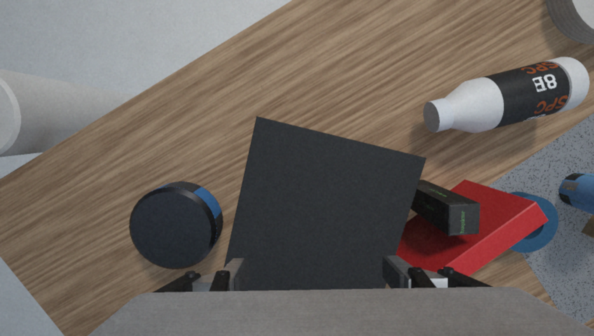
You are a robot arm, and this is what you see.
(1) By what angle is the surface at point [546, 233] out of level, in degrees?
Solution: 0 deg.
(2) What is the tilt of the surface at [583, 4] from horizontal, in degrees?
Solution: 0 deg.
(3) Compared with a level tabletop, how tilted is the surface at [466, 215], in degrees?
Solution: 0 deg.
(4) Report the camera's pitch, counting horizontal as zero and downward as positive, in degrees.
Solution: 81 deg.
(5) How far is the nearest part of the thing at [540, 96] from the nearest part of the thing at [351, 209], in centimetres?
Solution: 3.1 cm.
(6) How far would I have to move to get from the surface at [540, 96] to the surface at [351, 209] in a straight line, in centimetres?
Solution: 18.9 cm.
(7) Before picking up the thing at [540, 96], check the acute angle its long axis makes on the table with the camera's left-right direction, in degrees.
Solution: 14 deg.
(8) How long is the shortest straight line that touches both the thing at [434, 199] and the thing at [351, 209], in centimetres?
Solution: 1.3 cm.
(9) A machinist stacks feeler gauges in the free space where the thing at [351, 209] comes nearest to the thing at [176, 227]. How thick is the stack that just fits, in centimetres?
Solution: 1.8 cm.
